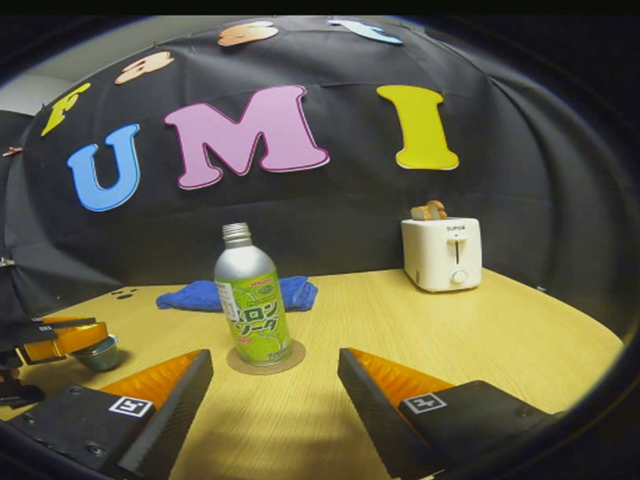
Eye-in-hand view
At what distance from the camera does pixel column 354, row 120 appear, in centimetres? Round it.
Roughly 54 cm from the viewpoint.
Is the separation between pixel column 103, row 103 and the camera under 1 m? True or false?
true
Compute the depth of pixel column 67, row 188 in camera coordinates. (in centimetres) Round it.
Close to 43 cm.
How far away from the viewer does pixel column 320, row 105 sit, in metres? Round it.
Pixel column 320, row 105 sits about 0.52 m away.
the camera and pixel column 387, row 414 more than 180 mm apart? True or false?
false
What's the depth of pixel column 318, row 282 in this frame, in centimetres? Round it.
62 cm or so.
